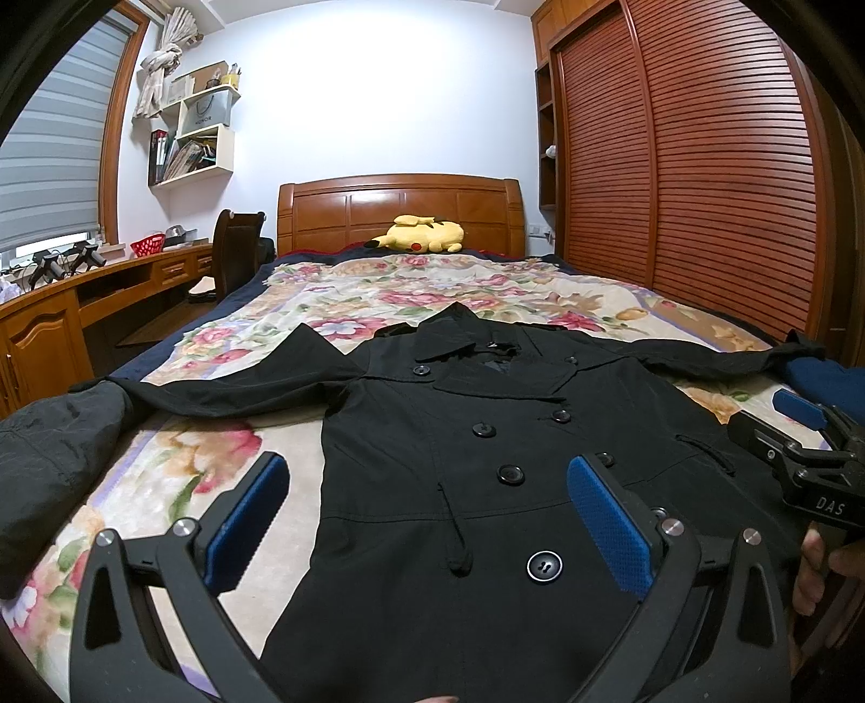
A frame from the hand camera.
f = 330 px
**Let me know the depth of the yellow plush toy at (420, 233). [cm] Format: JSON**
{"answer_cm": 160.2}

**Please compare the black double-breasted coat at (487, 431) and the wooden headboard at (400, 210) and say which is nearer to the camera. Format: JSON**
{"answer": "black double-breasted coat"}

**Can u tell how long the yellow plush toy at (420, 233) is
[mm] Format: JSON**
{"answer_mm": 400}

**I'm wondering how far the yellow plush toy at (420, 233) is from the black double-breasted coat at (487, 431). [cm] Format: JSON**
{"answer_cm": 146.1}

